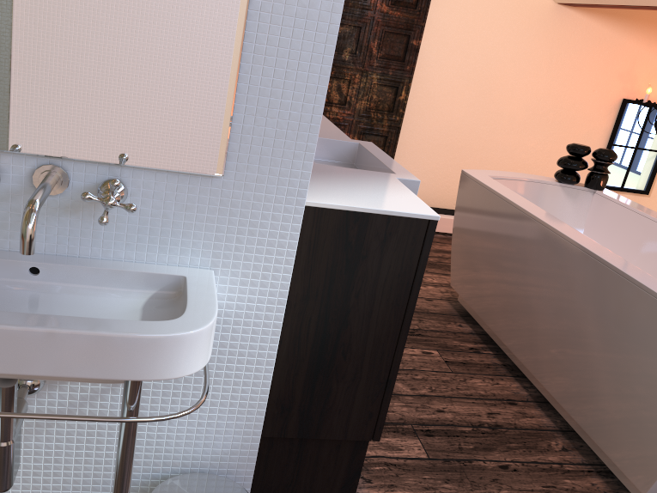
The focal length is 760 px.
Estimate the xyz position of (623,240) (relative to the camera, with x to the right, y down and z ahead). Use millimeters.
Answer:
(1379, -25, 3554)

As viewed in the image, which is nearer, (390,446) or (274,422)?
(274,422)

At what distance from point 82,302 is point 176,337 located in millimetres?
291

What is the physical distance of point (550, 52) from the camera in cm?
508

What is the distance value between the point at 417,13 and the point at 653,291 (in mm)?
3035

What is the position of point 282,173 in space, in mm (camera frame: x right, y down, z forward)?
(-88, -139, 1458)

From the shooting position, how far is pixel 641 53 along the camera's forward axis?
17.0 ft

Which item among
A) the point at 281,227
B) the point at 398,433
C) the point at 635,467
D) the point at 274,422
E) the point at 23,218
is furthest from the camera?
the point at 398,433

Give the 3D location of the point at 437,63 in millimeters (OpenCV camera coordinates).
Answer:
(704, -1182, 4969)

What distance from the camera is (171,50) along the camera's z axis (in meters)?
1.33

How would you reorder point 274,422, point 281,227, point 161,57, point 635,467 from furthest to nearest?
point 635,467 > point 274,422 > point 281,227 > point 161,57

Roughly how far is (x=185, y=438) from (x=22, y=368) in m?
0.58

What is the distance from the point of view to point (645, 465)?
2214 millimetres

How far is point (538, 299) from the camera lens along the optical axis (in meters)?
2.90

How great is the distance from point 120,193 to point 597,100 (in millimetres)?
4579

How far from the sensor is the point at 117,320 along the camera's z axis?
1197mm

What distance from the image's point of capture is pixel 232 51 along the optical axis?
1.35 meters

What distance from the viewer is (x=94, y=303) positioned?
139 cm

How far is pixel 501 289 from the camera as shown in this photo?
3222mm

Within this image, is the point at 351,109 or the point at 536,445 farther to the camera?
the point at 351,109

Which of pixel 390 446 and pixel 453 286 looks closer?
pixel 390 446

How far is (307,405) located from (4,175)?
0.96m

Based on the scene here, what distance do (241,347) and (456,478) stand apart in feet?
3.48
